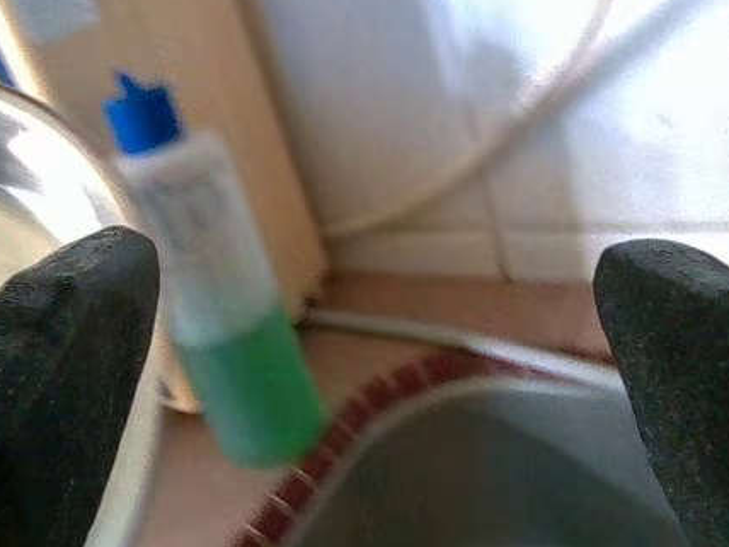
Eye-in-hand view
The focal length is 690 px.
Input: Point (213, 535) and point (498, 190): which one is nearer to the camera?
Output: Point (213, 535).
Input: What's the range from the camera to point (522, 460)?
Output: 16 inches.
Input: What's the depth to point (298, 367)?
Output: 14 inches.
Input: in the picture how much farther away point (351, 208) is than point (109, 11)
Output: 6 inches.
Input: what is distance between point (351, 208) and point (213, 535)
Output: 9 inches.
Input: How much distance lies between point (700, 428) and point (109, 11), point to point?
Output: 13 inches.
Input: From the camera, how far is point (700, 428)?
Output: 3 inches.
